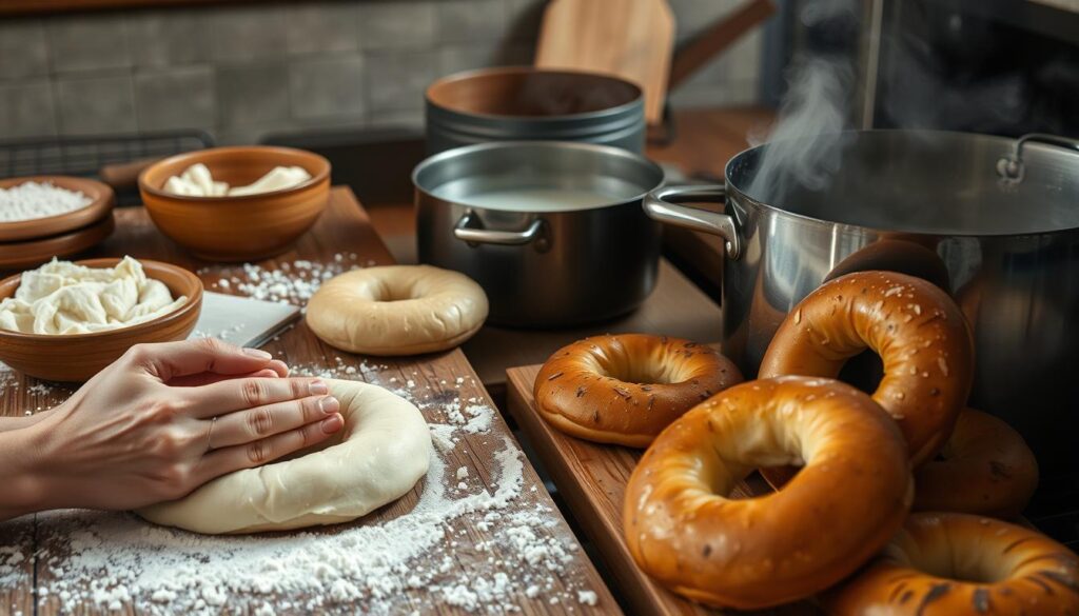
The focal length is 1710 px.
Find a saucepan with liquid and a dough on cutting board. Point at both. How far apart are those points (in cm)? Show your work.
Saucepan with liquid: at (542, 227), depth ≈ 127.1 cm
Dough on cutting board: at (317, 473), depth ≈ 104.2 cm
Offset in the image plane ≈ 21.1 cm
Depth offset = 127.1 - 104.2 = 22.9 cm
Distance = √(offset in the image plane² + depth offset²) = √(21.1² + 22.9²) = 31.1 cm
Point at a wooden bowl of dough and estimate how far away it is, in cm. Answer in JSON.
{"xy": [237, 213], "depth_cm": 137.9}
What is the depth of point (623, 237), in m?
1.30
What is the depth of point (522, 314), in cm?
130.8
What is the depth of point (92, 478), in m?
1.04
